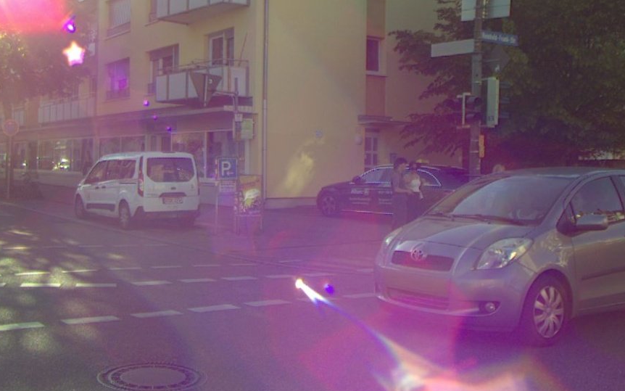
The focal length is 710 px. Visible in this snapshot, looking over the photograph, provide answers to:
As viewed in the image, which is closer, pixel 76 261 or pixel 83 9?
pixel 76 261

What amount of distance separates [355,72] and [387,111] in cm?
197

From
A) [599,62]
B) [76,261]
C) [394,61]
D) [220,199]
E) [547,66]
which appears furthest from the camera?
[394,61]

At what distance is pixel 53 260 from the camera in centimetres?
960

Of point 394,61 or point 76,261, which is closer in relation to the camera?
point 76,261

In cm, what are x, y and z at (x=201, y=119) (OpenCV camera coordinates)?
(-389, -255, 2461)

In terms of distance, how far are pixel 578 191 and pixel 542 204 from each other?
122 centimetres

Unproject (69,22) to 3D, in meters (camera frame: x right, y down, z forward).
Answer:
(-8.82, -6.08, 24.77)

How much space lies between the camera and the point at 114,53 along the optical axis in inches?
1198

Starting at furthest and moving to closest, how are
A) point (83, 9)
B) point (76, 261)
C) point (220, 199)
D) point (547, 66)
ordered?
point (83, 9)
point (220, 199)
point (547, 66)
point (76, 261)

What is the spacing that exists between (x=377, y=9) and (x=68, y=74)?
14641 millimetres

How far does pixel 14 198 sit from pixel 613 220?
65.1 ft

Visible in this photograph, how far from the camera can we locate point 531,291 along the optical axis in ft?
21.8

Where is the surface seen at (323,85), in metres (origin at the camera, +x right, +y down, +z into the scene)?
(0.32, -3.50, 23.90)

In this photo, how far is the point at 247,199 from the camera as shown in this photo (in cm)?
1604

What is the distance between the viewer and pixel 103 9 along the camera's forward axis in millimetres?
31140

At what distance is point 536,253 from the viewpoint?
6.69m

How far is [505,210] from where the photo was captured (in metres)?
7.25

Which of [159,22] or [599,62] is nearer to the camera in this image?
[599,62]

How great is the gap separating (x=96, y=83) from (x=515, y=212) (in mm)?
27650

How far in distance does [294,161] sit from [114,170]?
25.0 ft

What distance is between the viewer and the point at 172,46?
26.3 metres

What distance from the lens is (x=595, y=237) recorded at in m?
7.16
